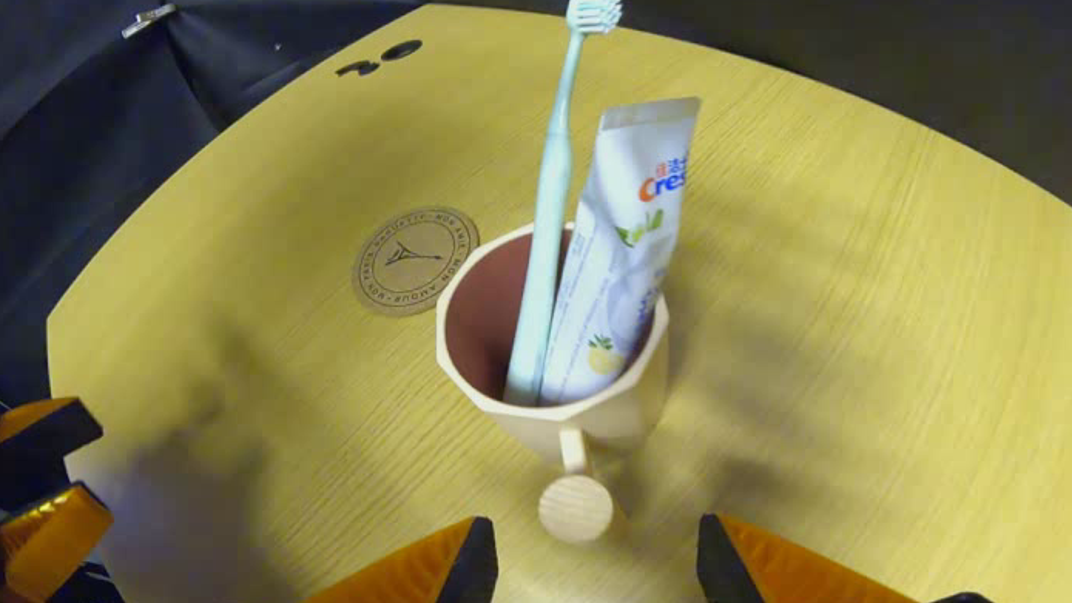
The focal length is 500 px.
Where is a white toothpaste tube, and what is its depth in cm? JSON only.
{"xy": [634, 190], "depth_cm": 11.5}
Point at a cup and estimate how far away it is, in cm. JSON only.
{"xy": [600, 424], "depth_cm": 15.2}
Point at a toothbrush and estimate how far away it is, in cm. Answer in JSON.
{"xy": [531, 332], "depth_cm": 16.2}
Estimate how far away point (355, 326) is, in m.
0.288
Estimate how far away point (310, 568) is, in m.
0.200
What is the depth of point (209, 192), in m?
0.436
